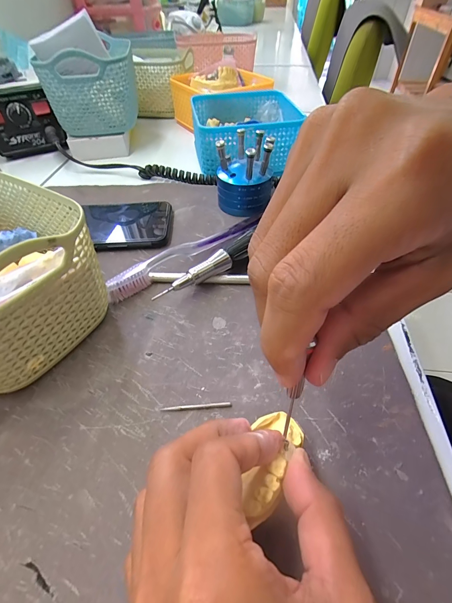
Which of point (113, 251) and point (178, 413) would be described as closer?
point (178, 413)

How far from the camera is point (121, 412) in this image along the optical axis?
0.602ft

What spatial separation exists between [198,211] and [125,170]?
0.139m

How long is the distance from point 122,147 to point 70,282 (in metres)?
0.329

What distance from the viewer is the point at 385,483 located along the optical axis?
0.156 m

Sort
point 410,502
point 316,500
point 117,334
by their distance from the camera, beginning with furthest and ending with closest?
1. point 117,334
2. point 410,502
3. point 316,500

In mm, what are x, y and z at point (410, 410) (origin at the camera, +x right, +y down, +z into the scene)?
(111, 66, 181)

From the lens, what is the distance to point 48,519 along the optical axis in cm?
14.8

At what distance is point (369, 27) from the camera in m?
0.669

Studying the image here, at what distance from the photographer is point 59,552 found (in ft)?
0.459

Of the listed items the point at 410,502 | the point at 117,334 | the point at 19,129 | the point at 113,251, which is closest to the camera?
the point at 410,502

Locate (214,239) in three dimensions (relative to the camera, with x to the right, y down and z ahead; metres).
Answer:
(-0.011, -0.058, 0.285)

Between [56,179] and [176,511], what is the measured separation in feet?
1.480

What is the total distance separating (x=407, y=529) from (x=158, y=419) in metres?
0.137

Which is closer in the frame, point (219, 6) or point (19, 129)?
point (19, 129)

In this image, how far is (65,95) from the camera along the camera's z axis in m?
0.372

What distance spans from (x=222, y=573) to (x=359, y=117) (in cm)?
12.8

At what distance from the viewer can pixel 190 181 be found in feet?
1.225

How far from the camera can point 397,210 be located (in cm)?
7.3

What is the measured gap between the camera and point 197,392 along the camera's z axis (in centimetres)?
19.1

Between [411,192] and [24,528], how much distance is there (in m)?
0.210

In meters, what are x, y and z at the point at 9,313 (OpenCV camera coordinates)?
(-0.111, 0.006, 0.154)

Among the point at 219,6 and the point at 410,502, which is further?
the point at 219,6
